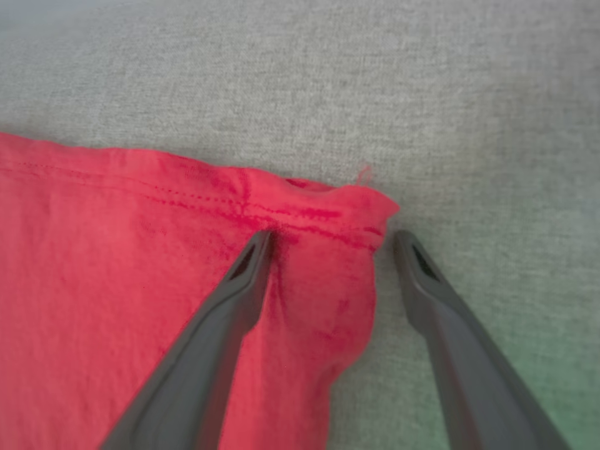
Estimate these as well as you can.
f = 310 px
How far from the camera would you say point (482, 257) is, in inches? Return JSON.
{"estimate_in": 3.5}
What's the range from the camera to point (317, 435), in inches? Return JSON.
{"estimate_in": 3.8}
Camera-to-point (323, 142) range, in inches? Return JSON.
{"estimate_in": 4.2}
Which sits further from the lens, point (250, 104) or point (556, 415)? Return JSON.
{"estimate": "point (250, 104)"}
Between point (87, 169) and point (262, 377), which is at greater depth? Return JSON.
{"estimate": "point (87, 169)"}
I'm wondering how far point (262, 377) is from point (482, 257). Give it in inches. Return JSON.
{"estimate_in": 3.2}
